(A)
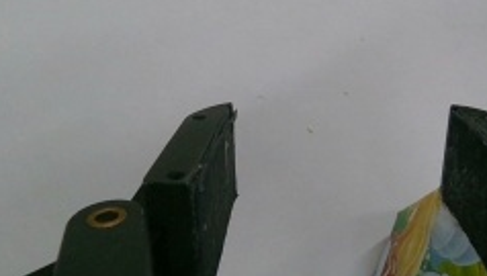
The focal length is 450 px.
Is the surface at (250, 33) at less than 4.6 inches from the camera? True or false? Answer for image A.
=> false
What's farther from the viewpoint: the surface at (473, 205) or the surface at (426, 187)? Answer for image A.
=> The farther one is the surface at (426, 187).
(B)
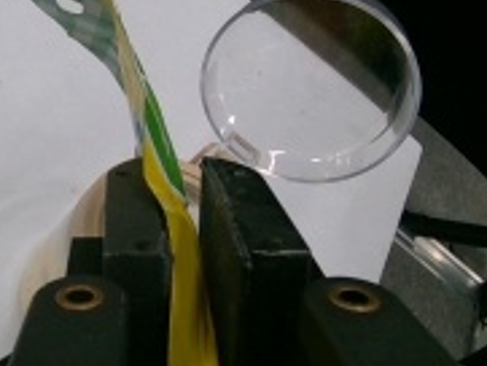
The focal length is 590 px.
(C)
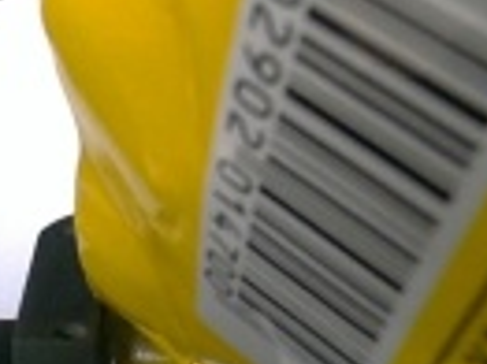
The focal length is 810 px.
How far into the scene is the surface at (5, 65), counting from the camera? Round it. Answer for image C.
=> It's about 14 inches away.
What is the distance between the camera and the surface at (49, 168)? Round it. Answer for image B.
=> Somewhere near 13 inches.
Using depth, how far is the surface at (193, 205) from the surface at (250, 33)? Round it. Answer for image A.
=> Approximately 8 inches.
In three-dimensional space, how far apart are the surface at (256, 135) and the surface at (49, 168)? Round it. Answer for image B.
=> The distance is about 5 inches.
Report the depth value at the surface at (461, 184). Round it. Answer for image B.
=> It's 68 inches away.
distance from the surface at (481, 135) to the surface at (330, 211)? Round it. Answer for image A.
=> Looks like 6 inches.
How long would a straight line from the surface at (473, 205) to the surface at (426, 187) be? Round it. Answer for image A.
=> ~7 inches
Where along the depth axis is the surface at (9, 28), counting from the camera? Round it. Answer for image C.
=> Maybe 15 inches.
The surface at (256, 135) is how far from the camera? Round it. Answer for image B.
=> Roughly 10 inches.
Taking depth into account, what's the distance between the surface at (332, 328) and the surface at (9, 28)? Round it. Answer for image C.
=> ~14 inches
